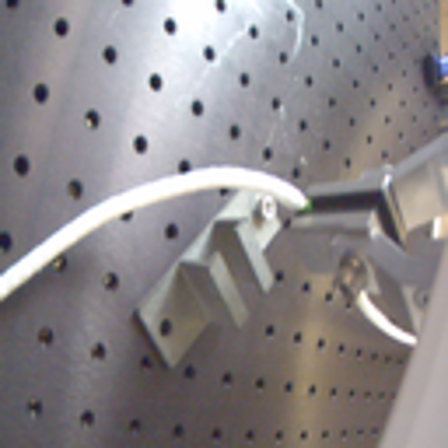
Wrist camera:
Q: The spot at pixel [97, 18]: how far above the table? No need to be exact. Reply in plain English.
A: The spot at pixel [97, 18] is 0 centimeters above the table.
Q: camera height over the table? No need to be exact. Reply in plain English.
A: The lens's height over the table is 16 centimeters.
